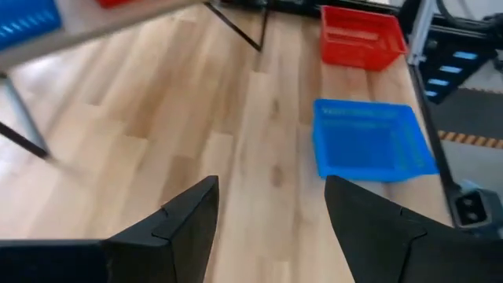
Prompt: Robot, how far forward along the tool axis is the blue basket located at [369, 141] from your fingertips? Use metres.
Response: The blue basket located at [369, 141]: 0.290 m.

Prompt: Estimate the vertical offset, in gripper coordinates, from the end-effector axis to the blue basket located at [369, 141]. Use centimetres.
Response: Go 8.2 cm down.

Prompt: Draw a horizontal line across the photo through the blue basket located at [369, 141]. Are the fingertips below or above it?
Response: In the photo, the fingertips are below the blue basket located at [369, 141].

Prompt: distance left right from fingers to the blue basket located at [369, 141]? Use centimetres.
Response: Roughly 17.7 cm right.

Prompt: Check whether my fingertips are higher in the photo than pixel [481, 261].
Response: Yes.

